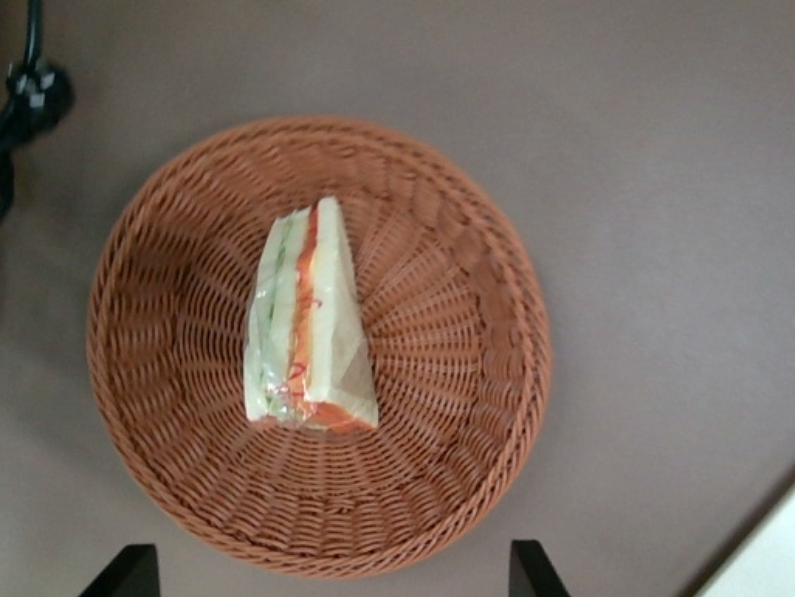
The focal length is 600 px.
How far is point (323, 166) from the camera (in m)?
0.373
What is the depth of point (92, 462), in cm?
46.2
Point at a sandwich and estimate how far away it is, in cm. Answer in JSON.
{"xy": [309, 318], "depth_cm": 32.2}
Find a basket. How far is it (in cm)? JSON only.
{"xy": [440, 458], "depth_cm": 42.2}
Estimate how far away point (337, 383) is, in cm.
31.0
